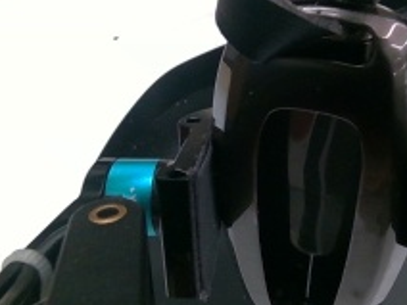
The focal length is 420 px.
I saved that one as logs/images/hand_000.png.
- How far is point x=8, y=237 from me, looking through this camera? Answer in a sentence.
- The photo places point x=8, y=237 at a depth of 226 millimetres.
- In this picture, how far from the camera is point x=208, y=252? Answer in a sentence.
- Measured from the camera, point x=208, y=252 is 87 millimetres away.
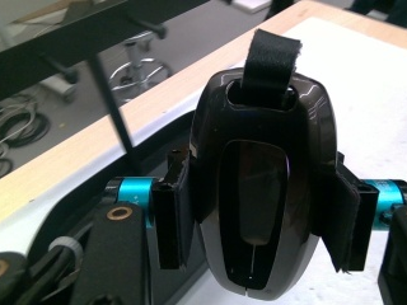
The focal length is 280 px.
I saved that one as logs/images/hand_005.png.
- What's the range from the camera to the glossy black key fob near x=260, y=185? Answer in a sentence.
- From where the picture was taken, the glossy black key fob near x=260, y=185 is about 82 millimetres away.
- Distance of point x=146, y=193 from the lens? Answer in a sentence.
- In this image, the depth of point x=146, y=193 is roughly 82 millimetres.
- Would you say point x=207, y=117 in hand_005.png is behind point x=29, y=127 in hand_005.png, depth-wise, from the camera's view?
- No.
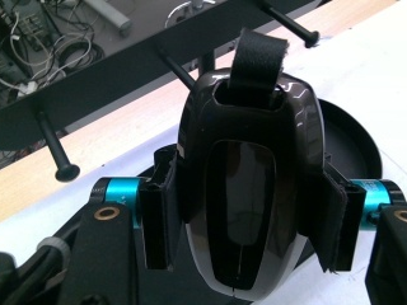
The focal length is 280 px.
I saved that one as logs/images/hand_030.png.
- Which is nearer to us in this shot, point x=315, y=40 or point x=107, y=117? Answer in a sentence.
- In the depth comparison of point x=315, y=40 and point x=107, y=117, the closer one is point x=315, y=40.
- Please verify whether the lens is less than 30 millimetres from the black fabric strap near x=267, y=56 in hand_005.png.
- No.
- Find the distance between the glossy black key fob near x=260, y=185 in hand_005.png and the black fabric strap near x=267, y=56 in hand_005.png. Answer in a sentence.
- The black fabric strap near x=267, y=56 in hand_005.png lies at a distance from the glossy black key fob near x=260, y=185 in hand_005.png of about 37 millimetres.
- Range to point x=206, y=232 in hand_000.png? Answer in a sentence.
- The estimated depth of point x=206, y=232 in hand_000.png from the camera is 86 millimetres.
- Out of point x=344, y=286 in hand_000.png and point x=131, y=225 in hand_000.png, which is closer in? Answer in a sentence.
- Of the two, point x=344, y=286 in hand_000.png and point x=131, y=225 in hand_000.png, the one nearest the camera is point x=131, y=225 in hand_000.png.
